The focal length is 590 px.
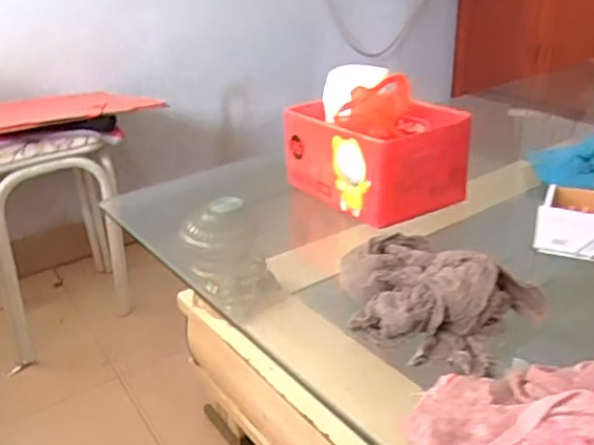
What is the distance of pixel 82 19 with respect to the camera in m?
1.405

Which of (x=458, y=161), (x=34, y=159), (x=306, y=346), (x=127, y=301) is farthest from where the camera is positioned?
(x=127, y=301)

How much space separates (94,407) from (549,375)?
947 mm

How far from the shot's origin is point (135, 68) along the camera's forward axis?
1.540 m

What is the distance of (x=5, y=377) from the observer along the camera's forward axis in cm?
120.5

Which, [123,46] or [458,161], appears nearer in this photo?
[458,161]

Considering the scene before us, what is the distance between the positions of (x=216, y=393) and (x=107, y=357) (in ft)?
1.216

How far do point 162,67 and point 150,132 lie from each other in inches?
8.05

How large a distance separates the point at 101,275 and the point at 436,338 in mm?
1136

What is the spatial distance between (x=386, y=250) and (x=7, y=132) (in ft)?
2.528

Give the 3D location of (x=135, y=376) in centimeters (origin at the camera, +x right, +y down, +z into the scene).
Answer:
(-33.3, 31.7, 120.6)

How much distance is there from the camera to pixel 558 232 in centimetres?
60.6

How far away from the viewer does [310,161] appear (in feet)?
2.799

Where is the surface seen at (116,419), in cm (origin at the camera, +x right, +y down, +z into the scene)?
(-35.4, 38.6, 114.4)

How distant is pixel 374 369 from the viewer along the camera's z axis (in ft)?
2.772

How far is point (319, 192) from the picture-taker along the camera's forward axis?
0.863 m

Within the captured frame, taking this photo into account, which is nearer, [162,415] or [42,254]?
[162,415]

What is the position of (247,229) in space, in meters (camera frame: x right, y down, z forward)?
(-0.075, 0.010, 0.895)

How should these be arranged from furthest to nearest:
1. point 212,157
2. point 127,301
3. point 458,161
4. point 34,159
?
1. point 212,157
2. point 127,301
3. point 34,159
4. point 458,161

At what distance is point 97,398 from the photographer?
1.168m

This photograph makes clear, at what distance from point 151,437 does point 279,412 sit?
1.442 ft

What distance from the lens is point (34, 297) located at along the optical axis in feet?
4.568

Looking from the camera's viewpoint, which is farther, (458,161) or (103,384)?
(103,384)
